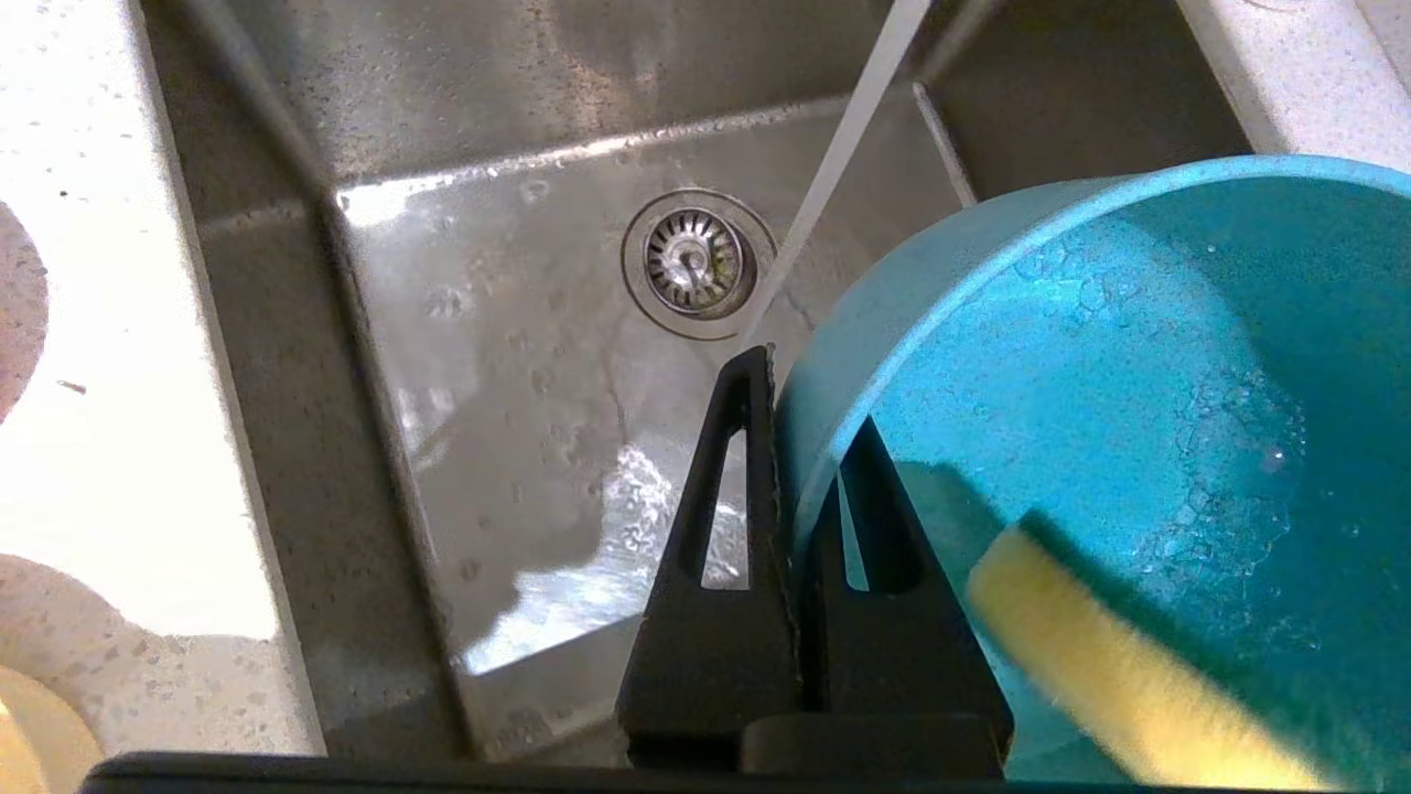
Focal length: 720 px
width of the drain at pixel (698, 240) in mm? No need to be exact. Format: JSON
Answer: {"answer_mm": 97}
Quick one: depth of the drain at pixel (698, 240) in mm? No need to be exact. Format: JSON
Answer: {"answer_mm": 520}
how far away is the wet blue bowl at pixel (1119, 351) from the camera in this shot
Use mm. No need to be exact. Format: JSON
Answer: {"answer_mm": 163}
